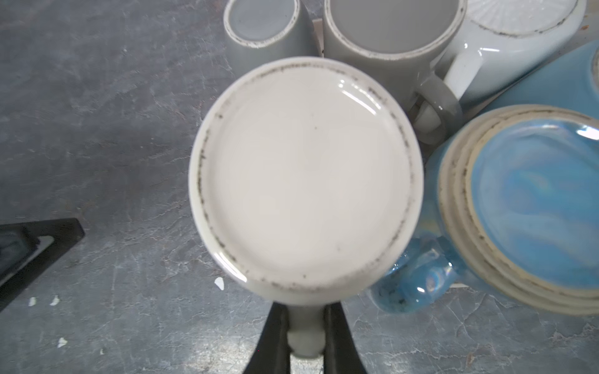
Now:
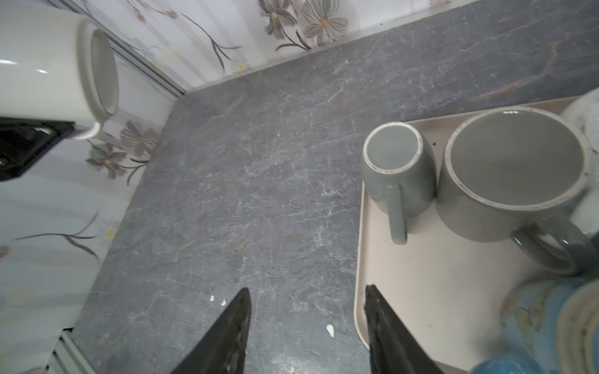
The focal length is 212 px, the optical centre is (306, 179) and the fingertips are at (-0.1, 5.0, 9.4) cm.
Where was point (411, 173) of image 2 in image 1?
[288, 46]
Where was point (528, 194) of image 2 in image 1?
[411, 39]
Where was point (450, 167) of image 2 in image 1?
[330, 19]
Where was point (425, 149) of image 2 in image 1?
[302, 10]
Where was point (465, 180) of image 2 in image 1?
[347, 32]
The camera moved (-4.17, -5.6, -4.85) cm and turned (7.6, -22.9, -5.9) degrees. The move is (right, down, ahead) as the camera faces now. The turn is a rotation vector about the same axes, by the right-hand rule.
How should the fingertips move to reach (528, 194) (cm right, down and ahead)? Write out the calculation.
Match in image 1: (411, 39)
Lens distortion: small
With the camera's turn undone = (411, 39) rotated by (-7.6, 22.9, 5.9) degrees = (552, 54)
Parallax in y = 54 - 194 = -140 px
Pixels from centre = 54 - 179 = -125 px
Depth = (focal length * move down - pixels from centre * move ahead) / parallax = (212 * (-5.6) - (-125) * (-4.85)) / (-140) = (-1187.2 - 606.25) / (-140) = -1793.45 / (-140) = 12.8 cm
Right of the camera = (x - centre x) * depth / focal length = (528 - 306) * 12.8 / 212 = 13.4 cm
Down from the camera = (y - centre y) * depth / focal length = (194 - 179) * 12.8 / 212 = 0.9 cm
From the fingertips = (right, down, depth) - fingertips = (13.4, 0.9, 12.8) - (-0.1, 5.0, 9.4) = (13.5, -4.1, 3.4) cm
Between the fingers? no
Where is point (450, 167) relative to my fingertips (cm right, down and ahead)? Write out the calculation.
Match in image 1: (330, 19)
Lens distortion: small
With the camera's turn undone = (330, 19) rotated by (-7.6, 22.9, 5.9) degrees = (435, 48)
Parallax in y = 48 - 167 = -119 px
Pixels from centre = 48 - 179 = -131 px
Depth = (focal length * move down - pixels from centre * move ahead) / parallax = (212 * (-5.6) - (-131) * (-4.85)) / (-119) = (-1187.2 - 635.35) / (-119) = -1822.55 / (-119) = 15.3 cm
Right of the camera = (x - centre x) * depth / focal length = (450 - 306) * 15.3 / 212 = 10.4 cm
Down from the camera = (y - centre y) * depth / focal length = (167 - 179) * 15.3 / 212 = -0.9 cm
From the fingertips = (right, down, depth) - fingertips = (10.4, -0.9, 15.3) - (-0.1, 5.0, 9.4) = (10.5, -5.9, 5.9) cm
Between the fingers? no
